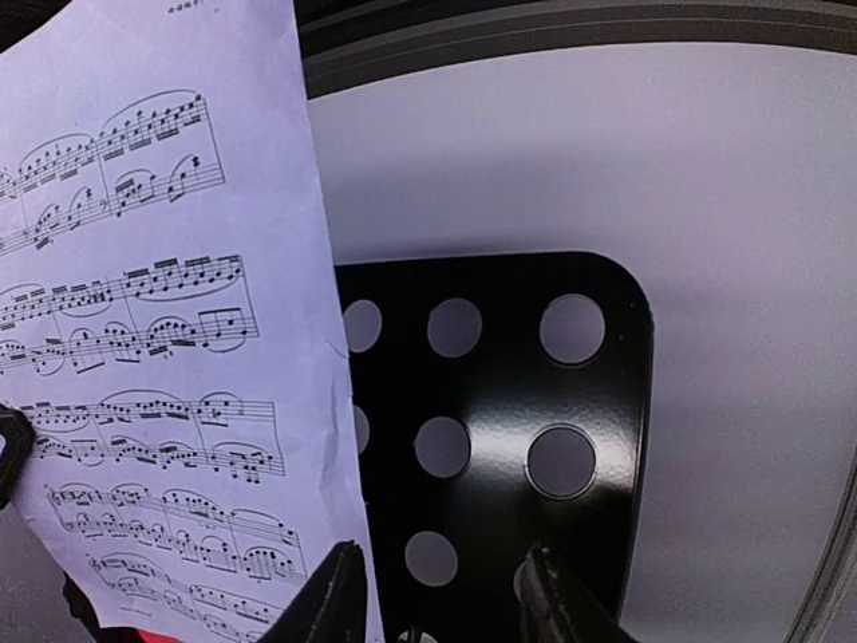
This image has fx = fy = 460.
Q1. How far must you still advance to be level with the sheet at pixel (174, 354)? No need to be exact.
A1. ~6 cm

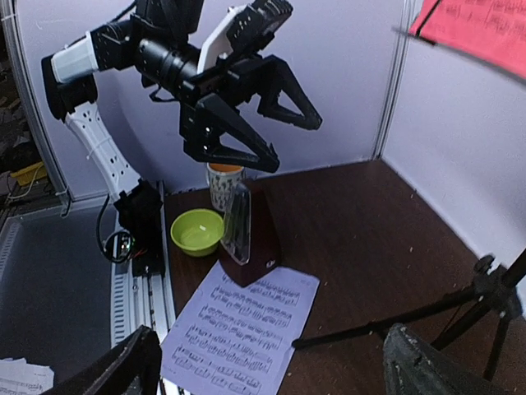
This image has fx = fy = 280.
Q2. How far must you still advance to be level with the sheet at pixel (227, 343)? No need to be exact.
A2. ~22 cm

